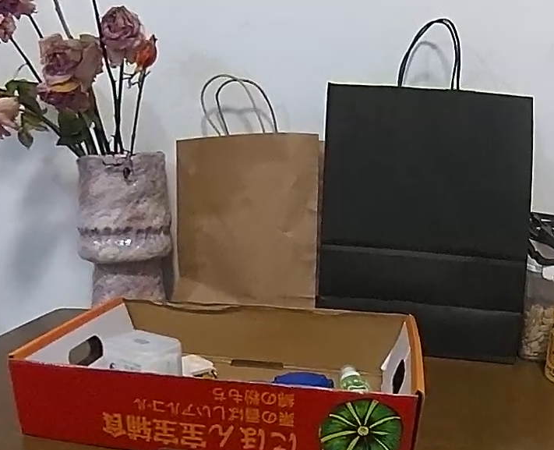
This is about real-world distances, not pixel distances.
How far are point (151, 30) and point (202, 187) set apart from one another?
27.4 cm

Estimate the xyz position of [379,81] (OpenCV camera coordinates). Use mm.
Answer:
(144, -207, 798)

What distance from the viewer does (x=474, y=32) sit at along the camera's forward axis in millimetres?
762

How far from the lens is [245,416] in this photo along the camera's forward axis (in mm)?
402

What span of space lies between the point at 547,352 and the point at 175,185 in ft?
1.882

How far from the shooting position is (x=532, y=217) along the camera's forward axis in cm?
69.6

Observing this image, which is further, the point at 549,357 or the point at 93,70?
the point at 93,70

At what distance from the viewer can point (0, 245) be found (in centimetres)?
95.8

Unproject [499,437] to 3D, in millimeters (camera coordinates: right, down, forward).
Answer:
(203, 181, 468)

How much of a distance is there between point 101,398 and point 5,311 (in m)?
0.656

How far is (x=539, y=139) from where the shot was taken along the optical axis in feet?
2.486

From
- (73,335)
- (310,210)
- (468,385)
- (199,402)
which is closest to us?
(199,402)

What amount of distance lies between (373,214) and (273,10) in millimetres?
347

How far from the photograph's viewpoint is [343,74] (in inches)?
31.76

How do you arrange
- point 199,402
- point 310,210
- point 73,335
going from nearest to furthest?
point 199,402
point 73,335
point 310,210

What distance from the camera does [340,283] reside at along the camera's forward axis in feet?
2.351

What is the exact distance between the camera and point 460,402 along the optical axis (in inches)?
21.62

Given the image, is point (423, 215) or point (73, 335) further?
point (423, 215)

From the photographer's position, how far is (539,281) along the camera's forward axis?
2.193 feet

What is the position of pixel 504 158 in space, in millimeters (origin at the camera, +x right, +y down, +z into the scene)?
(271, -90, 661)

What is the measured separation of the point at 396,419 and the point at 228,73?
1.979 feet

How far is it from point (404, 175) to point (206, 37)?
0.370 metres

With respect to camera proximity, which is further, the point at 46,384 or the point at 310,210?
the point at 310,210
